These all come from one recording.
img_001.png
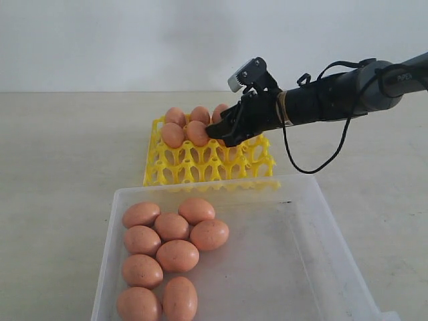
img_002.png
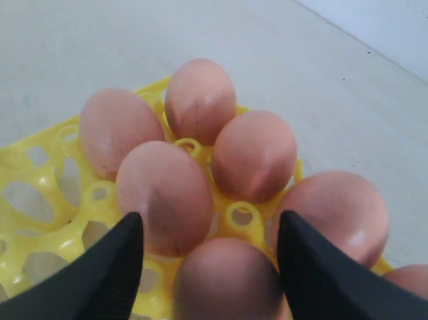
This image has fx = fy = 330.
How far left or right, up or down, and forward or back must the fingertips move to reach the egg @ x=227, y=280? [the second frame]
Right 0.5cm, down 0.6cm, back 1.7cm
